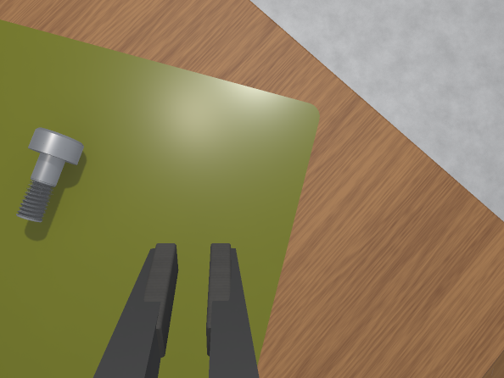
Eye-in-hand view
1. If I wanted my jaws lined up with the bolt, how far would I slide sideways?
Left: 10.4 cm
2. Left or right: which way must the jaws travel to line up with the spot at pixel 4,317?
Left
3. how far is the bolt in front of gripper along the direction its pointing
11.9 cm
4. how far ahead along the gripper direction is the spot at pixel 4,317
7.8 cm
